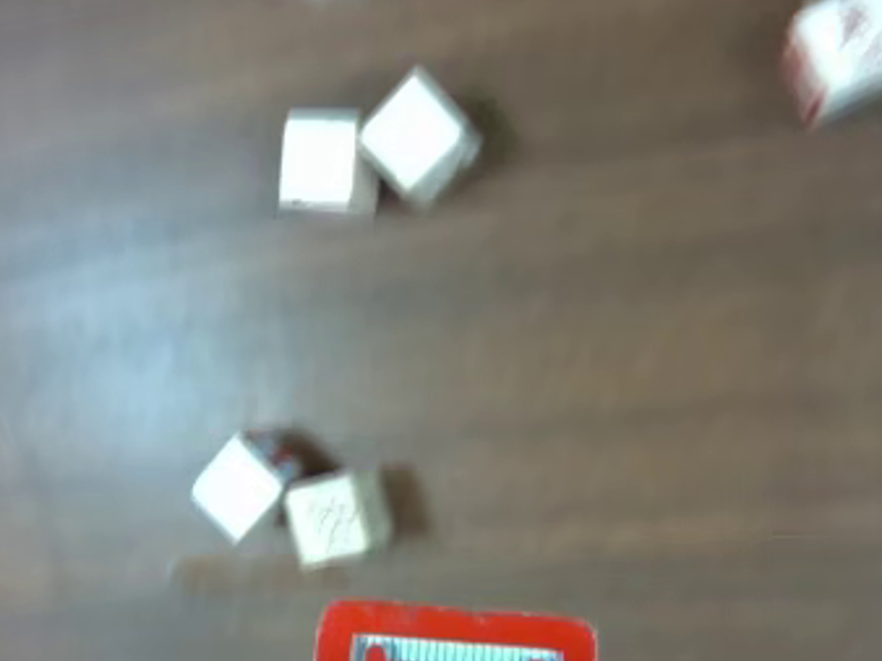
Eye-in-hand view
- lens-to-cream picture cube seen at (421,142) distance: 12 in
